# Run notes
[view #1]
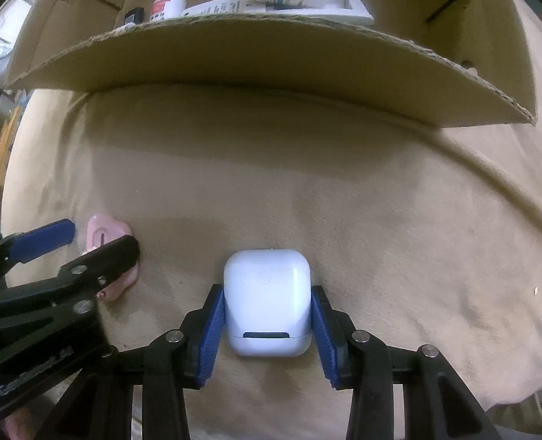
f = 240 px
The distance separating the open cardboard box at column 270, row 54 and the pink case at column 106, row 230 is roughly 0.13 meters.
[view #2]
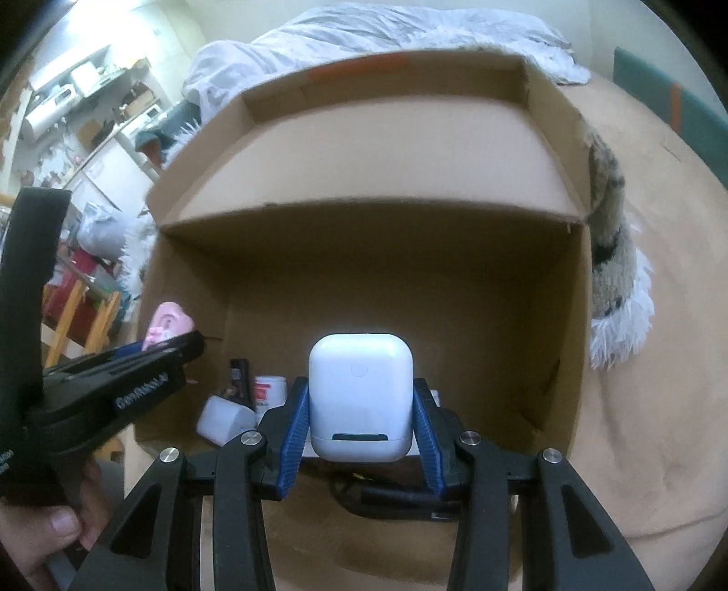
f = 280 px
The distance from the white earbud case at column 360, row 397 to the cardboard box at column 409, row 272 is 0.14 meters.
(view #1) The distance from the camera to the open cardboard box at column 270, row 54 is 0.08 meters.
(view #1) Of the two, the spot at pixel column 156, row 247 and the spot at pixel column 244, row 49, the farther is the spot at pixel column 156, row 247.
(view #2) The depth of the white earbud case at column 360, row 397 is 0.10 meters.
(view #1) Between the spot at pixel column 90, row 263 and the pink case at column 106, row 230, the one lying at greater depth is the pink case at column 106, row 230.
